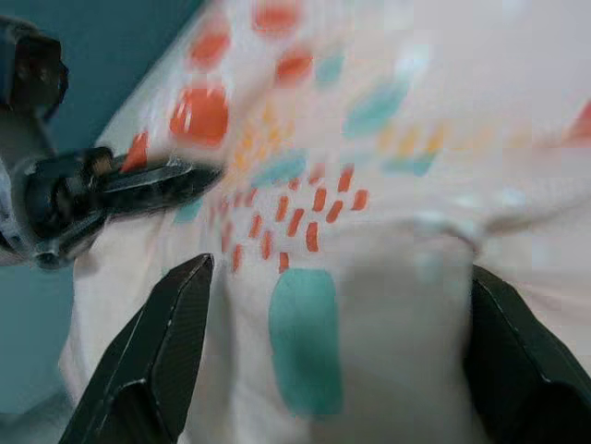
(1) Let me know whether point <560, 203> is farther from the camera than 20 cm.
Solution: No.
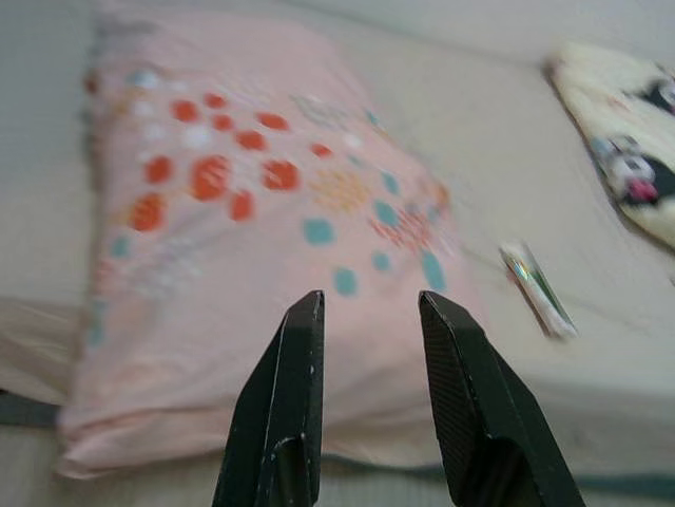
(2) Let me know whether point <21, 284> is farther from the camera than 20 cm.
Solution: Yes.
